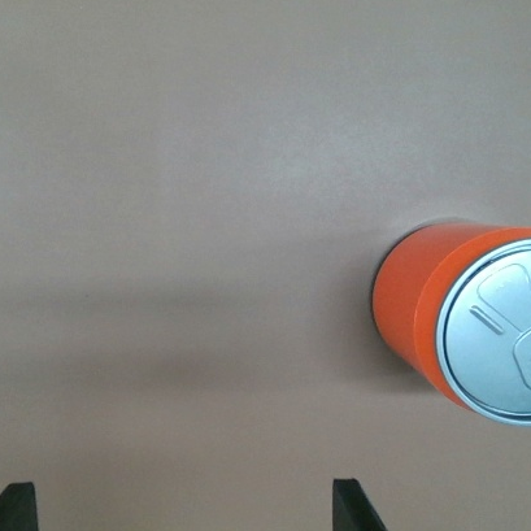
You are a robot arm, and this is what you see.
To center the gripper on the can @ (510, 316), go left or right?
Pretty sure it's right.
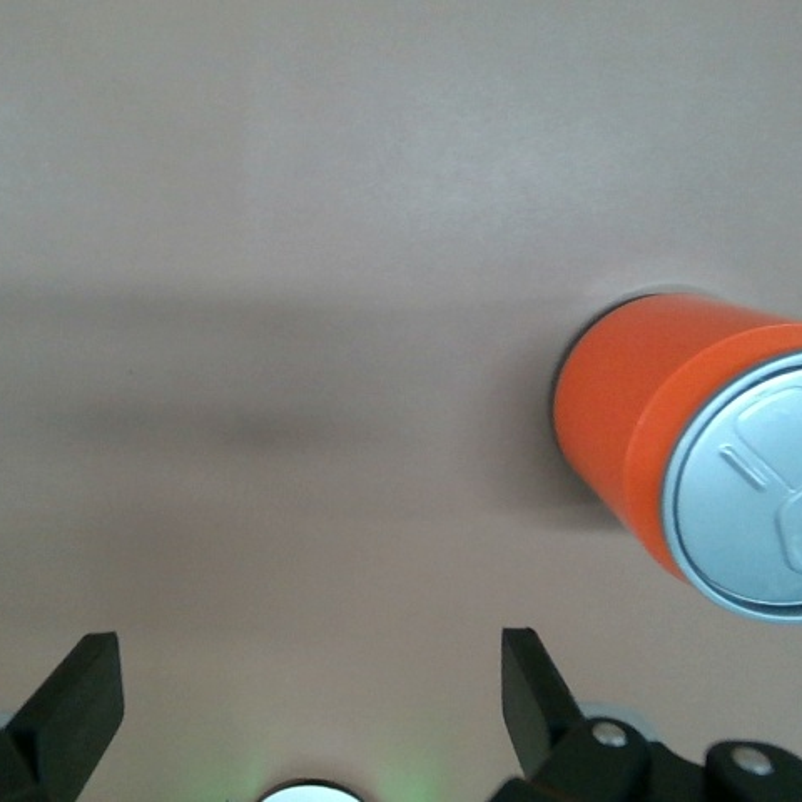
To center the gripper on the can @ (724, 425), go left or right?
Pretty sure it's right.
